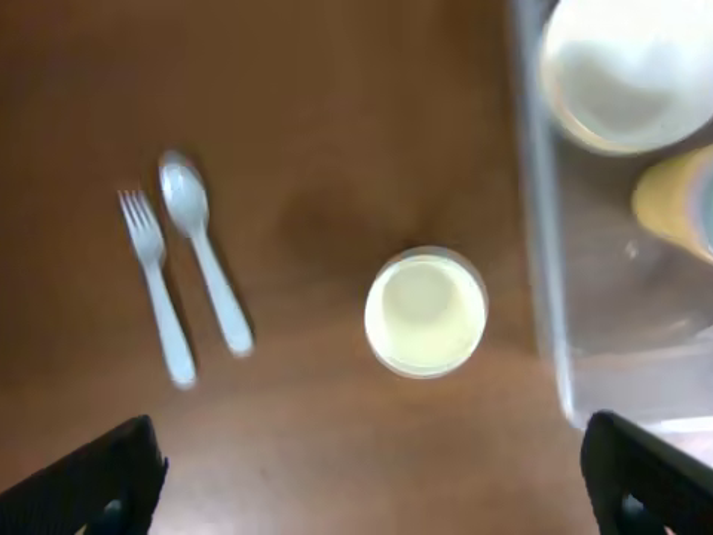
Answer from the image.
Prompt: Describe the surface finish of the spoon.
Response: It looks smooth and plain, with a slight shine on its bowl.

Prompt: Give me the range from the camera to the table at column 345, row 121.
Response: 378 mm or so.

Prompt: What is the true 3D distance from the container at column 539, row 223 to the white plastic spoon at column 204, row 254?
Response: About 270 mm apart.

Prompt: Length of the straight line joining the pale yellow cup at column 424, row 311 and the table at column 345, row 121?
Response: Estimated: 165 mm.

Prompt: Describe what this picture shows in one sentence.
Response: A white fork and spoon lie on a brown surface beside a pale round cup, with a clear bin holding other items on the right and dark gripper fingers at the bottom corners.

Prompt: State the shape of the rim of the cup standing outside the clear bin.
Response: The rim is round.

